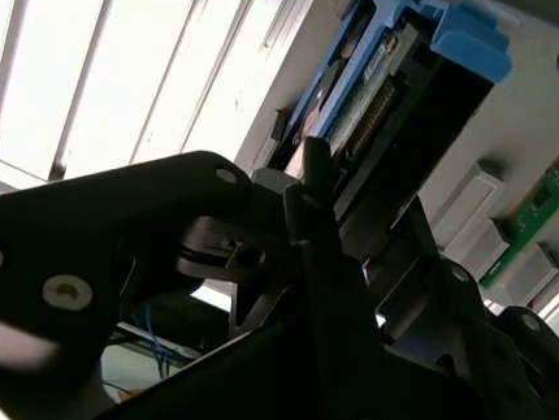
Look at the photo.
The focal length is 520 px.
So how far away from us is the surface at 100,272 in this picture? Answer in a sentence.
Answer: From the lens, the surface at 100,272 is about 0.077 m away.
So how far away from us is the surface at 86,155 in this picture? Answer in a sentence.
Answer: From the lens, the surface at 86,155 is about 0.309 m away.
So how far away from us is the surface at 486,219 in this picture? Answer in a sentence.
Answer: From the lens, the surface at 486,219 is about 0.287 m away.
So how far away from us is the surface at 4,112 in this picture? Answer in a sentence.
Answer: From the lens, the surface at 4,112 is about 0.301 m away.
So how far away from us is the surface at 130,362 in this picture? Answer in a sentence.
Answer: From the lens, the surface at 130,362 is about 1.351 m away.
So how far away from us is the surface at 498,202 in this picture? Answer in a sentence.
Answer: From the lens, the surface at 498,202 is about 0.283 m away.
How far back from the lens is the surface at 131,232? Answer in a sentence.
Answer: The camera is separated from the surface at 131,232 by 0.090 m.
